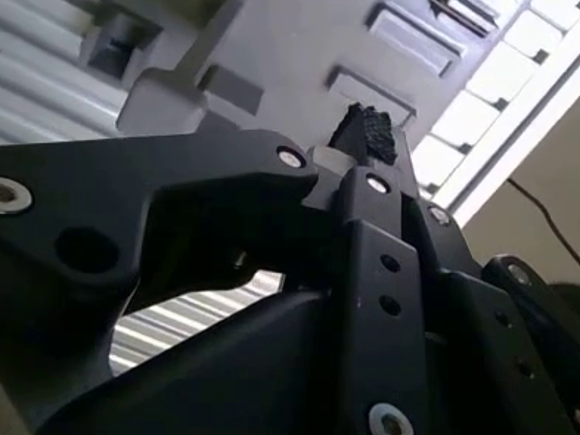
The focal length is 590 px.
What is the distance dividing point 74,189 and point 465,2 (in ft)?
0.981

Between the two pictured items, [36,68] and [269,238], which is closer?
[269,238]

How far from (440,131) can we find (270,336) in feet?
1.090

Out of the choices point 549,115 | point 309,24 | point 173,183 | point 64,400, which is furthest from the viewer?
point 549,115

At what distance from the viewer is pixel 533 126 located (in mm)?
373

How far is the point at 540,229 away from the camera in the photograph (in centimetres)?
140.6

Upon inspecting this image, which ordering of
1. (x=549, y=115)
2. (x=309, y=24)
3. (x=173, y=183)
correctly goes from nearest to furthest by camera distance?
(x=173, y=183), (x=309, y=24), (x=549, y=115)

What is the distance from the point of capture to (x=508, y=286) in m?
0.107

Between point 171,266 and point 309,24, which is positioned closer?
point 171,266

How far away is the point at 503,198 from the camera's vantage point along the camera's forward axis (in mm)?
1358

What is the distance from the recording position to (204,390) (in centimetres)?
6.8

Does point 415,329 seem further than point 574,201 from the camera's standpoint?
No

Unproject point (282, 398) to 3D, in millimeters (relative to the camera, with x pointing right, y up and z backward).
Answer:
(-1, -21, -71)

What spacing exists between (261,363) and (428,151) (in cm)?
34.2

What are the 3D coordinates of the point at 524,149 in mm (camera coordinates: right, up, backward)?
(161, 46, -385)

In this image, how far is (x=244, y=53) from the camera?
0.359 metres

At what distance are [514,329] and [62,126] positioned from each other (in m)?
0.384

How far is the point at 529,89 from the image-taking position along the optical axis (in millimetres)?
362

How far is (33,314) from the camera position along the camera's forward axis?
0.069 metres

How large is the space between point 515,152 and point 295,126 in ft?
0.500

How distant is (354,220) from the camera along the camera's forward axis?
0.099 meters

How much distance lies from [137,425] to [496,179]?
380mm

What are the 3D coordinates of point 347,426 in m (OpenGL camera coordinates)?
(0.006, -0.022, -0.062)
